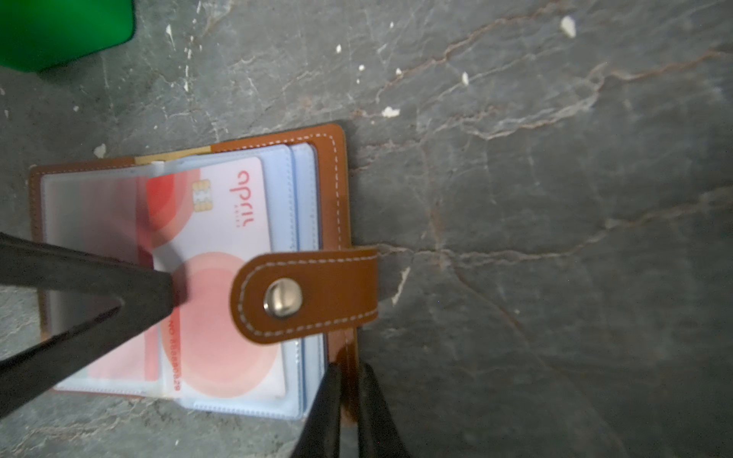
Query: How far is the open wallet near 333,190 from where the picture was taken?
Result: 0.092m
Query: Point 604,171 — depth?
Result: 0.079m
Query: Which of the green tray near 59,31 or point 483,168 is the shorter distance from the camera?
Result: point 483,168
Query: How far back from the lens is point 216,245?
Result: 0.100m
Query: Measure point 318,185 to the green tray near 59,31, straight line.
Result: 0.135m
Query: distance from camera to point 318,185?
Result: 0.093m
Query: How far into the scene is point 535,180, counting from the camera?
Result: 0.083m
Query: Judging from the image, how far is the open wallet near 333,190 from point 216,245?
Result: 0.050m
